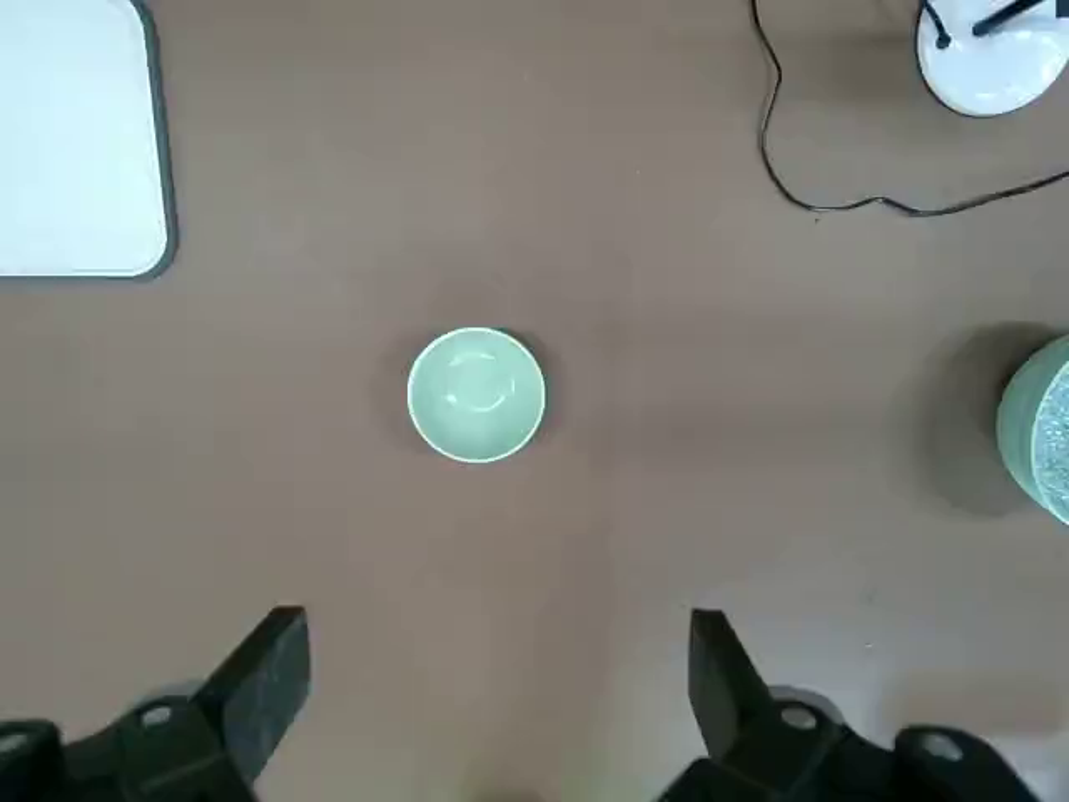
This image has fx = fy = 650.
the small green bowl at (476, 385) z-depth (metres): 0.60
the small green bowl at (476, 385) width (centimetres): 12
